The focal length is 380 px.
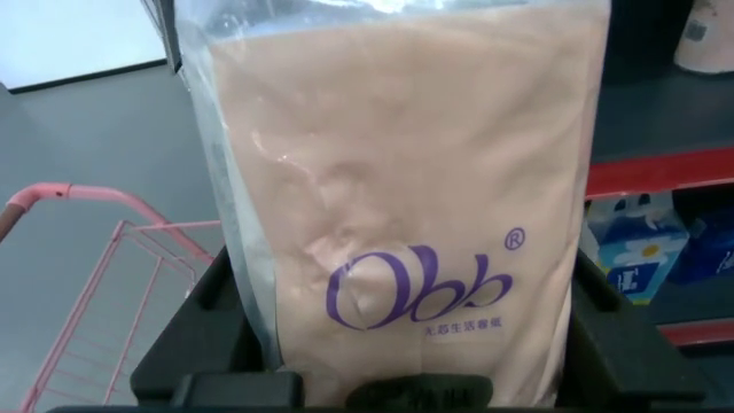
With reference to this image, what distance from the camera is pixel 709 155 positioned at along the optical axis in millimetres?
378

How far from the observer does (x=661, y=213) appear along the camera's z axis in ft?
1.895

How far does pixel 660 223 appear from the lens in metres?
0.570

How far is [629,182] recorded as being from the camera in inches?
15.29
